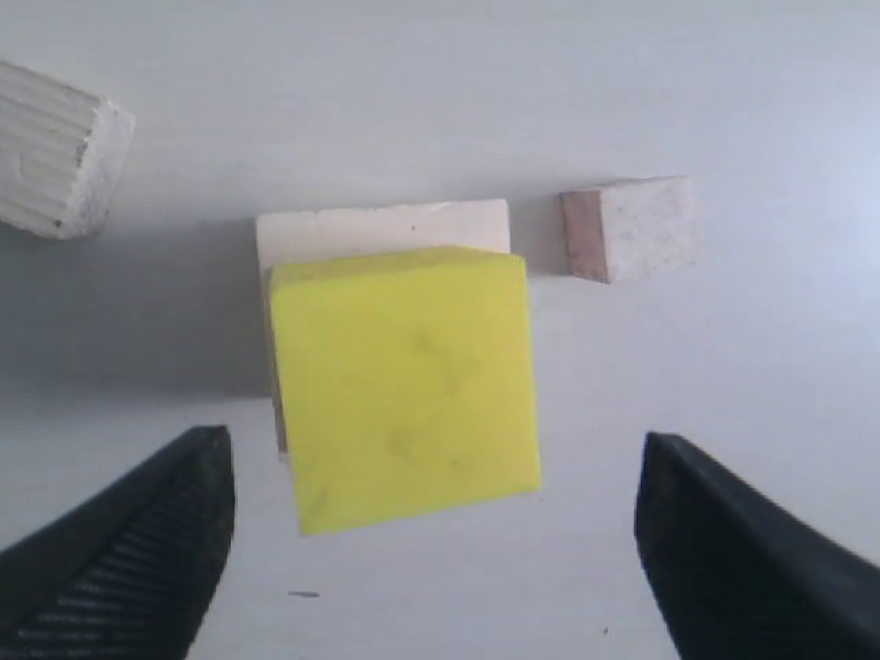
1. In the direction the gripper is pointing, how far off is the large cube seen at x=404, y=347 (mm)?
40 mm
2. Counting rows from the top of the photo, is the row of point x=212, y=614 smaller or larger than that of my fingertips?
Larger
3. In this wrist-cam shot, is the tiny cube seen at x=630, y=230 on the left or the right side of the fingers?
Right
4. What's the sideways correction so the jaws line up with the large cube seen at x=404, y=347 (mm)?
Left: 9 mm
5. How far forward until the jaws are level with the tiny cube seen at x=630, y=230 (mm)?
164 mm
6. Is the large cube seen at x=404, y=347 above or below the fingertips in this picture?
Above
